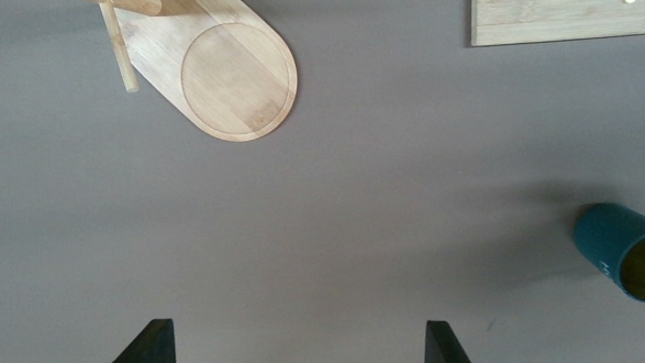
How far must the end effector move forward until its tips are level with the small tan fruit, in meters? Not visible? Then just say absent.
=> absent
to reach the cup @ (619, 244) do the jaws go right? Write 1 for yes and 0 for no. Not visible? Then just say absent.
=> 1
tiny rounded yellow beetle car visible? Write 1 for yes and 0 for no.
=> 0
